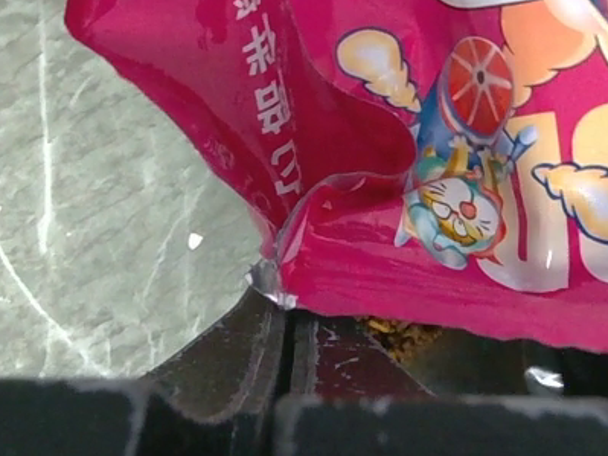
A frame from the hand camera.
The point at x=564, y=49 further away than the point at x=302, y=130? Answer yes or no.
no
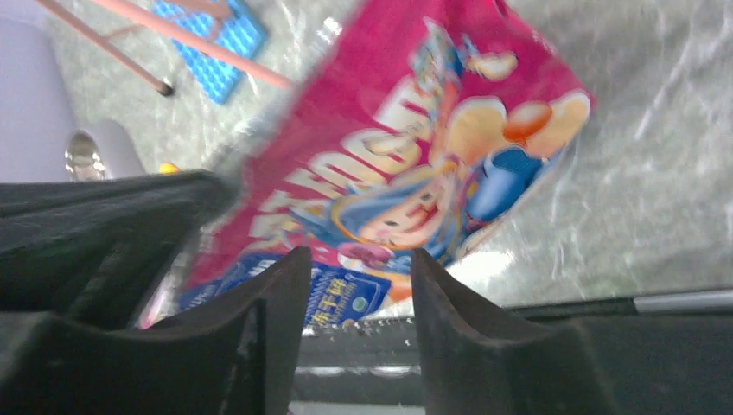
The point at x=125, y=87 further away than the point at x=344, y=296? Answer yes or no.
yes
